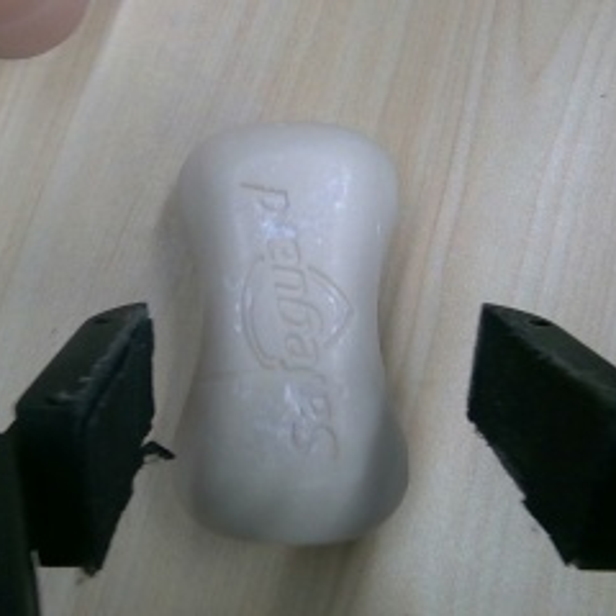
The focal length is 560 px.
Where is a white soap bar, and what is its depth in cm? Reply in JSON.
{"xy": [293, 453], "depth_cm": 10.9}
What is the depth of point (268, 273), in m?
0.117
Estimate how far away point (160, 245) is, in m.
0.149
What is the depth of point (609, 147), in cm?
14.9
